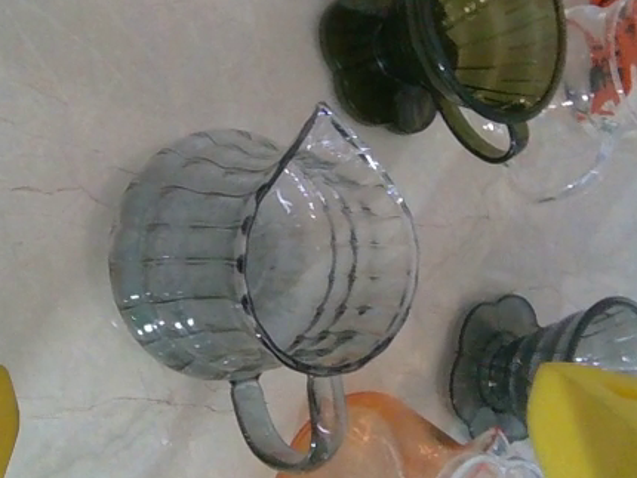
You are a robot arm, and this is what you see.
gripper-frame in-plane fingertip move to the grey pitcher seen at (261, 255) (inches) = left: 0.1 and down: 3.5
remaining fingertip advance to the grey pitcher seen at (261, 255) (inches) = 6.9
